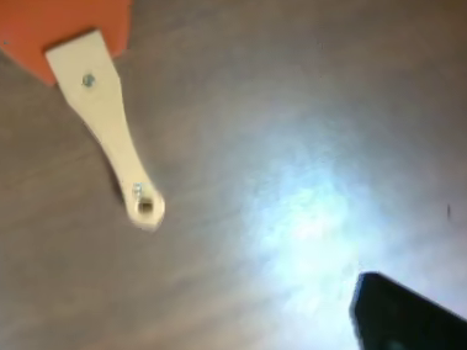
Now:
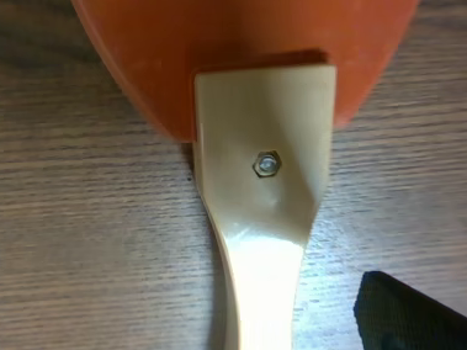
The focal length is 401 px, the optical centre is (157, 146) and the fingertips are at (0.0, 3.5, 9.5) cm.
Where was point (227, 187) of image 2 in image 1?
[79, 98]
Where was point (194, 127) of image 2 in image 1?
[53, 76]
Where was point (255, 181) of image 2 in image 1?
[87, 90]
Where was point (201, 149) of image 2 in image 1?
[61, 84]
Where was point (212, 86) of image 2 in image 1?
[50, 55]
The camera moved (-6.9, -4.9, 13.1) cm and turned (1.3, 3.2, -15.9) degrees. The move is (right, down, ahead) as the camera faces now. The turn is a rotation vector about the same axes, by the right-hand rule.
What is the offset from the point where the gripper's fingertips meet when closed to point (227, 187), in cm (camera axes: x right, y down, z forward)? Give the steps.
Match in image 1: (79, 98)
Lens distortion: small
Corrected for the turn = (79, 98) rotated by (-1.3, -3.2, 15.9) degrees = (71, 84)
Disparity in x = 71 − 227 = -156 px
Pixels from centre = 71 − 157 = -86 px
Depth = (focal length × move right − pixels from centre × move ahead) ÷ disparity = (401 × (-6.9) − (-86) × 13.1) ÷ (-156) = (-2766.9 − (-1126.6)) ÷ (-156) = -1640.3 ÷ (-156) = 10.5 cm
Right of the camera = (x − centre x) × depth ÷ focal length = (227 − 157) × 10.5 ÷ 401 = 1.8 cm
Down from the camera = (y − centre y) × depth ÷ focal length = (187 − 146) × 10.5 ÷ 401 = 1.1 cm
From the fingertips = (right, down, depth) − fingertips = (1.8, 1.1, 10.5) − (0.0, 3.5, 9.5) = (1.8, -2.4, 1.0) cm
Is that point where the fingertips would close? no
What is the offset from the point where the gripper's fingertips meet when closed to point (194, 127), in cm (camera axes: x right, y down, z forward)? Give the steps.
Match in image 1: (53, 76)
Lens distortion: small
Corrected for the turn = (53, 76) rotated by (-1.3, -3.2, 15.9) degrees = (52, 55)
Disparity in x = 52 − 194 = -142 px
Pixels from centre = 52 − 157 = -105 px
Depth = (focal length × move right − pixels from centre × move ahead) ÷ disparity = (401 × (-6.9) − (-105) × 13.1) ÷ (-142) = (-2766.9 − (-1375.5)) ÷ (-142) = -1391.4 ÷ (-142) = 9.8 cm
Right of the camera = (x − centre x) × depth ÷ focal length = (194 − 157) × 9.8 ÷ 401 = 0.9 cm
Down from the camera = (y − centre y) × depth ÷ focal length = (127 − 146) × 9.8 ÷ 401 = -0.5 cm
From the fingertips = (right, down, depth) − fingertips = (0.9, -0.5, 9.8) − (0.0, 3.5, 9.5) = (0.9, -4.0, 0.3) cm
Is that point where the fingertips would close? no
